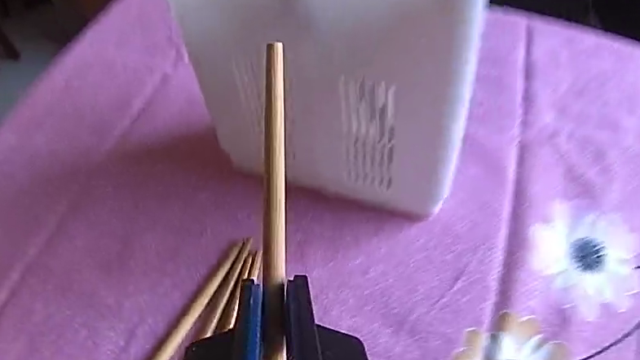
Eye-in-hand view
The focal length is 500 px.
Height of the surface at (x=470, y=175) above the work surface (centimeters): 0.0
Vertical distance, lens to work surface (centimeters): 23.0
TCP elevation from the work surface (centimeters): 10.7
